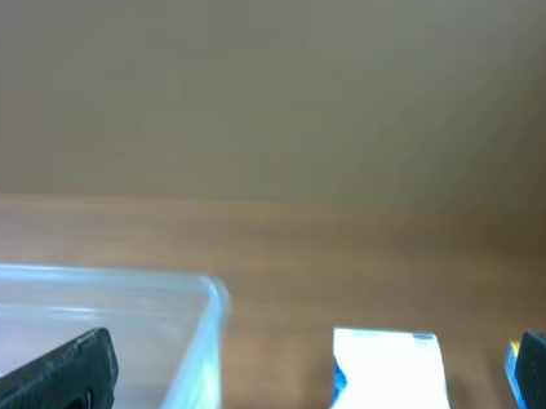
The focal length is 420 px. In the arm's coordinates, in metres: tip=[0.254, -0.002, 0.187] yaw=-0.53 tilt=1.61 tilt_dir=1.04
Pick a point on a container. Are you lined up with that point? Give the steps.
Container: pixel (3, 312)
Where the gripper would land, going straight down: below the image
Error right in the image ~ -0.303 m
Error up in the image ~ 0.247 m
Image right, in the arm's axes = (cos(yaw), sin(yaw)) = (cos(-0.53), sin(-0.53)) = (0.863, -0.506)
Image up, in the arm's axes = (-sin(yaw), cos(yaw)) = (0.506, 0.863)
Move = error right * image right + error up * image up = -0.303 * (0.863, -0.506) + 0.247 * (0.506, 0.863) = (-0.137, 0.366) m
Target = tip + move = (0.254, -0.002) + (-0.137, 0.366) = (0.117, 0.364) m
Distance to move = sqrt((-0.137)**2 + 0.366**2) = 0.391 m
Lined up (within 0.02 m)? 0.391 >= 0.02, so no
